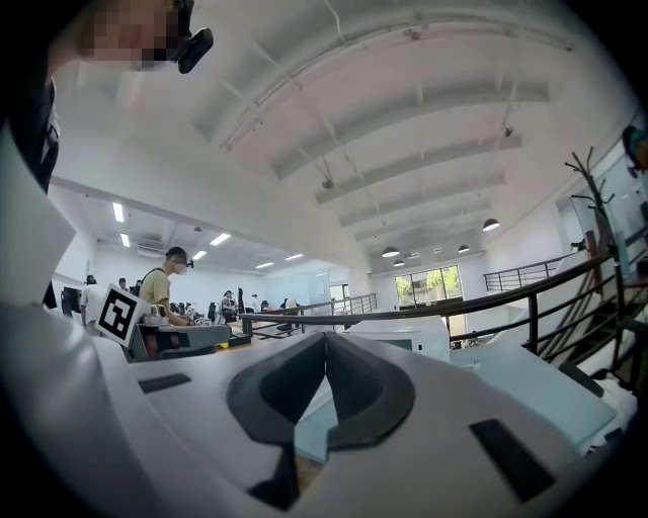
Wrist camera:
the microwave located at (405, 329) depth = 58.1 cm
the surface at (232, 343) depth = 125.9 cm
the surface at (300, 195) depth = 359.1 cm
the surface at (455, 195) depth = 360.2 cm
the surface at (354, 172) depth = 327.4 cm
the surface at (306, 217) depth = 369.8 cm
